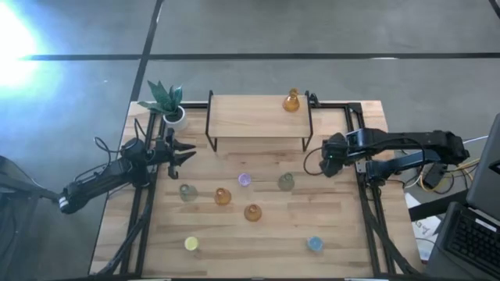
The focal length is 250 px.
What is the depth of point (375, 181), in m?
0.91
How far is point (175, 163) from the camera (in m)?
0.87
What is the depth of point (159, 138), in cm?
83.7
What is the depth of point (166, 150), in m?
0.87
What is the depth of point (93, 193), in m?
0.89
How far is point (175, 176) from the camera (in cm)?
84.7
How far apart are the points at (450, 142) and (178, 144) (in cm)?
85.0
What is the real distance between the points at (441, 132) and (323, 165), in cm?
34.3
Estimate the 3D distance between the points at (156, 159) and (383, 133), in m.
0.73
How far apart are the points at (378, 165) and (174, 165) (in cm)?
72.8
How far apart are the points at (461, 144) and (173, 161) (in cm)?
88.1
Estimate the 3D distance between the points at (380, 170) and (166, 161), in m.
0.77
